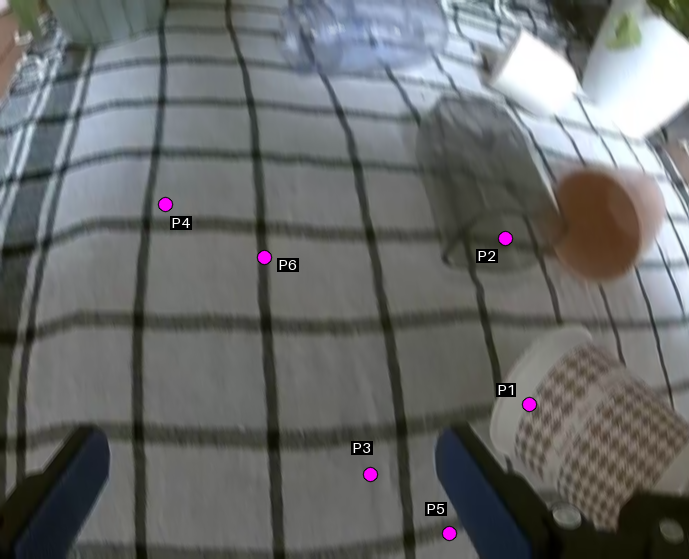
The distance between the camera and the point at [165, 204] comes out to 21.4 cm.
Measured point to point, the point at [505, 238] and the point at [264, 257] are 15.4 cm apart.
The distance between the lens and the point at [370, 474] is 17.7 cm.
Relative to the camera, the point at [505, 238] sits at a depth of 26.3 cm.
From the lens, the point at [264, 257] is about 21.4 cm away.
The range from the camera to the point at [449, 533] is 17.2 cm.
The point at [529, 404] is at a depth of 16.6 cm.
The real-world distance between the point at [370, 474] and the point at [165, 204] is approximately 17.3 cm.
